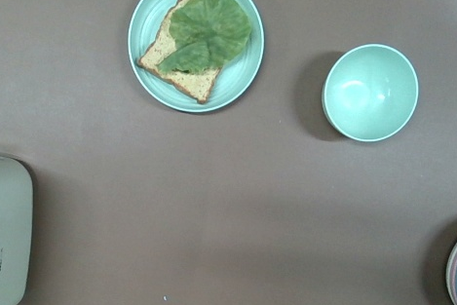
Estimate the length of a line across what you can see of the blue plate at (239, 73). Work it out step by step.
Actual span ~ 19.9 cm
Edge pixels: (128, 41), (263, 41)
Span in pixels = 263 - 128 = 135 px
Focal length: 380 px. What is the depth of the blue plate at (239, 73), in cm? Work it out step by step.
Depth = focal length * actual span / span in pixels = 380 * 19.9 / 135 = 56.0 cm
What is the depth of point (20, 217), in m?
0.55
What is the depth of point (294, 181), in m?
0.60
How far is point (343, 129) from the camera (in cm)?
56.2
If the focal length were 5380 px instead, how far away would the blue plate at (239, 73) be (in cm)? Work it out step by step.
Depth = focal length * actual span / span in pixels = 5380 * 19.9 / 135 = 793.1 cm
